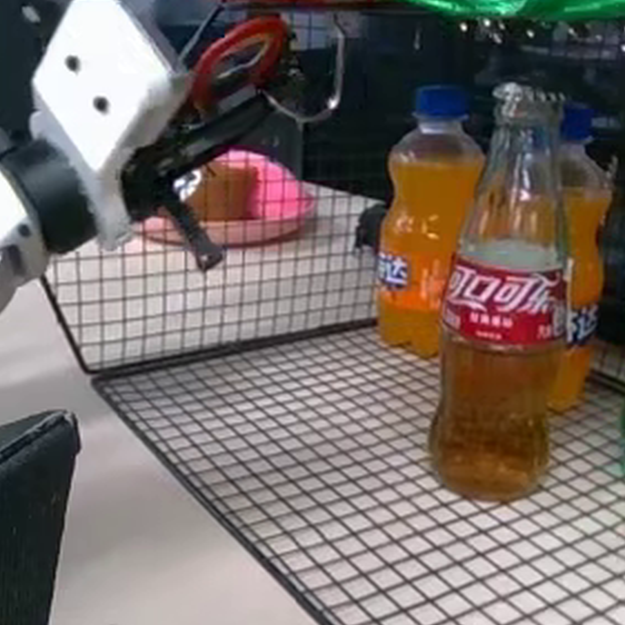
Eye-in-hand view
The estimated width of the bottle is 4.8 cm.
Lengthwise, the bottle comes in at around 17.4 cm.
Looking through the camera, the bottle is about 36.1 cm away.
